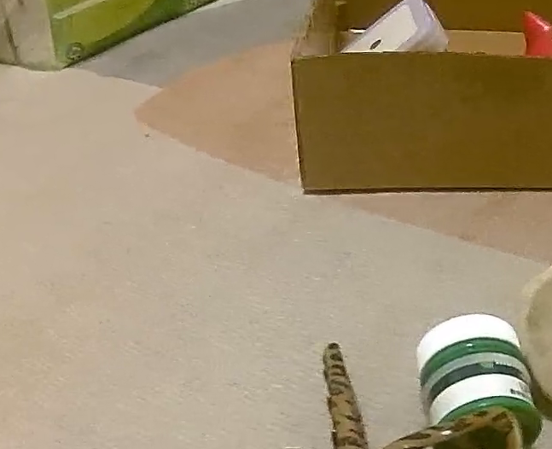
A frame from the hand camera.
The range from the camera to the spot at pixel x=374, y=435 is 17.8 cm.
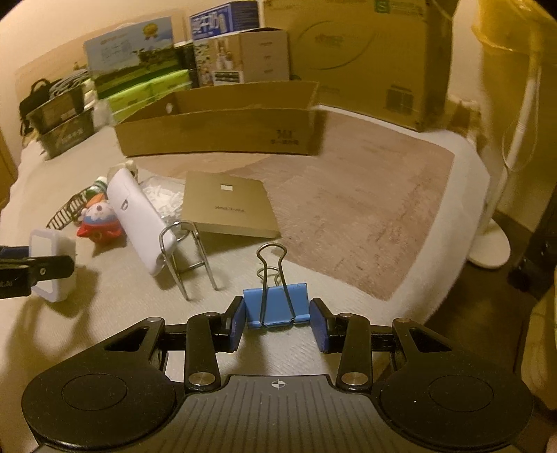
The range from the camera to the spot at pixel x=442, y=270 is 21.4 cm.
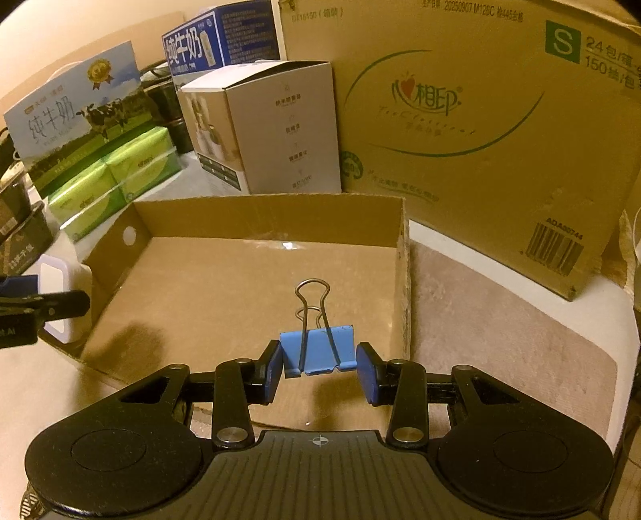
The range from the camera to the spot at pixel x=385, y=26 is 19.8 cm.
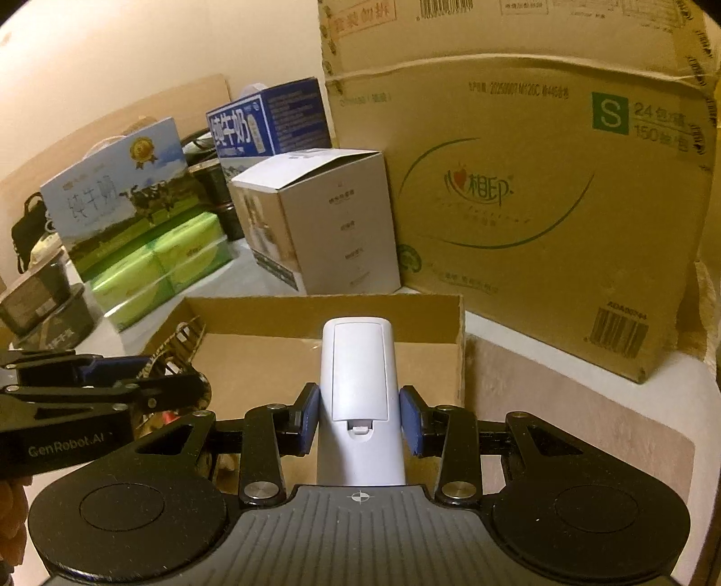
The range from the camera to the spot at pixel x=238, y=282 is 52.6 cm.
